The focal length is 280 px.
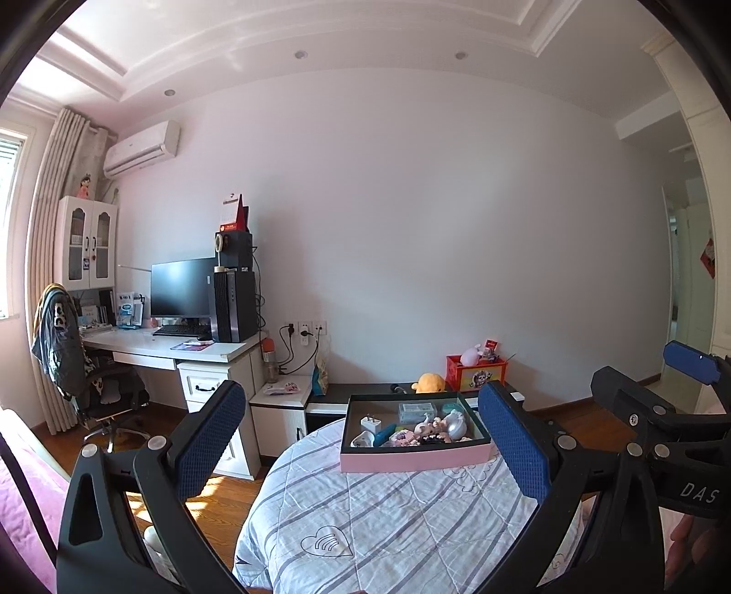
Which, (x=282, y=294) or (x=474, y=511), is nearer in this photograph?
(x=474, y=511)

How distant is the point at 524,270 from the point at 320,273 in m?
1.299

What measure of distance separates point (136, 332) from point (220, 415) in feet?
6.787

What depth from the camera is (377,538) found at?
28.1 cm

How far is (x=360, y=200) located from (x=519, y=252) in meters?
1.065

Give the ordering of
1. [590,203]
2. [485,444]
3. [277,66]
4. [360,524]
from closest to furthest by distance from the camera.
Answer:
[360,524], [485,444], [277,66], [590,203]

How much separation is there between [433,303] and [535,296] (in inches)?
28.80

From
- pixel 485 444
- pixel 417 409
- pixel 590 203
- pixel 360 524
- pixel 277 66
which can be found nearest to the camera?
pixel 360 524

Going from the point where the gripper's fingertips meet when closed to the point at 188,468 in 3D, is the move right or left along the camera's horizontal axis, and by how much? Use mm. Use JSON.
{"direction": "left", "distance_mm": 51}

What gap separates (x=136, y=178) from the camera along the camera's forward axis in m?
1.623

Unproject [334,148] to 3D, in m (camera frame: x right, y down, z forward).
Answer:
(-0.158, -0.961, 1.585)

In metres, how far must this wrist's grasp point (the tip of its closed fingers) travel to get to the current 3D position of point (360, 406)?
0.578

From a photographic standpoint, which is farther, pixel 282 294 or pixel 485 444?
pixel 282 294

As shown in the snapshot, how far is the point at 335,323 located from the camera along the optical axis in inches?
64.64

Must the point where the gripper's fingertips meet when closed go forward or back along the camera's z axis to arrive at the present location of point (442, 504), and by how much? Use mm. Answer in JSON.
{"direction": "forward", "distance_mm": 209}

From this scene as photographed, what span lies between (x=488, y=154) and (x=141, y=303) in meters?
2.688

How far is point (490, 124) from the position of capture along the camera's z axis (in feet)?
5.079

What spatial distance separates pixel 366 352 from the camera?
1.649 meters

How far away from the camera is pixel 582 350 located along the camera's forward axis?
5.330 feet

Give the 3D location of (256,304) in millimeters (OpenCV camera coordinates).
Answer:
(-602, 18, 1568)

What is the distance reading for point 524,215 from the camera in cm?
158.3

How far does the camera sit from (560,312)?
5.288 feet

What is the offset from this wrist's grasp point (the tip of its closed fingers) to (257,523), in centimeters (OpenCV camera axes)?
(-15.2, 29.7, 17.0)

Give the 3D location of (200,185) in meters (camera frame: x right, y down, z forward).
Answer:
(-1.106, -0.805, 1.615)

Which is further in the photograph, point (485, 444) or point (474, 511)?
point (485, 444)

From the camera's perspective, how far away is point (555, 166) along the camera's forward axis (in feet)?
5.092

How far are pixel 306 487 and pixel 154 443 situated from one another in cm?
42.4
